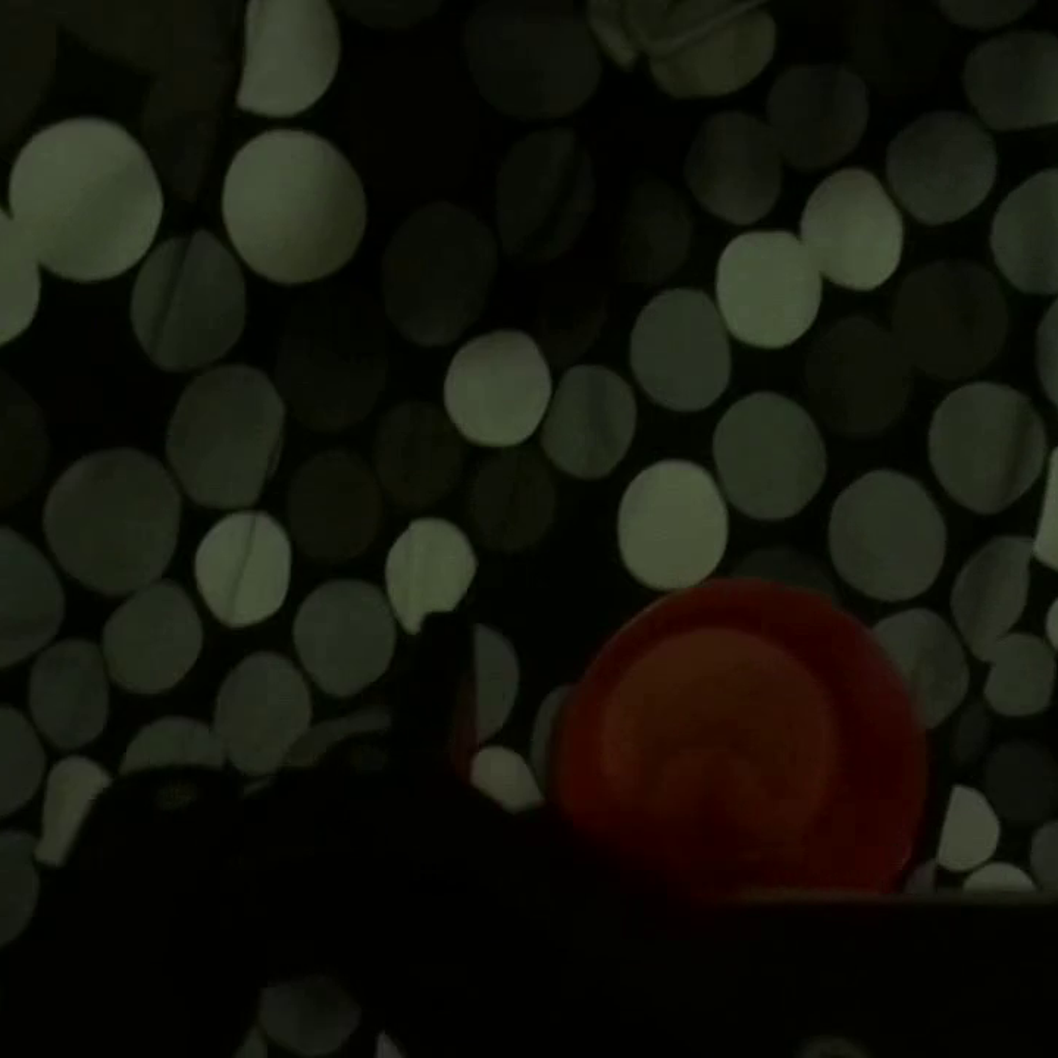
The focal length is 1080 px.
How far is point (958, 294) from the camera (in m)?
0.39
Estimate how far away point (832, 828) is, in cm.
37.6
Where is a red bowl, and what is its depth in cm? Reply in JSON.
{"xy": [726, 736], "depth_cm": 38.7}
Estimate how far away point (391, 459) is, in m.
0.40
